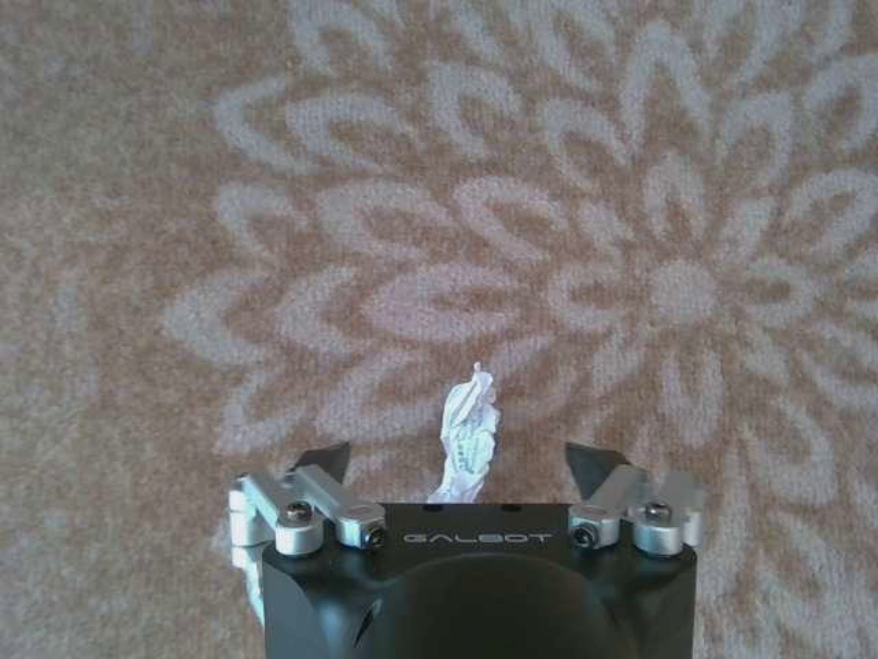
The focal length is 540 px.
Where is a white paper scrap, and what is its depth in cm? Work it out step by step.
Pixel: (467, 433)
Opposite edges: (441, 430), (495, 439)
Apparent size = √((495 − 441)² + (439 − 430)²) = 55 px
Actual size ≈ 2.4 cm
Distance = focal length × actual size ÷ apparent size = 540 × 2.4 ÷ 55 = 23.6 cm
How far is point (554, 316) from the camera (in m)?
0.25
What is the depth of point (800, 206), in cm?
25.9
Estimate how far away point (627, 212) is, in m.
0.26
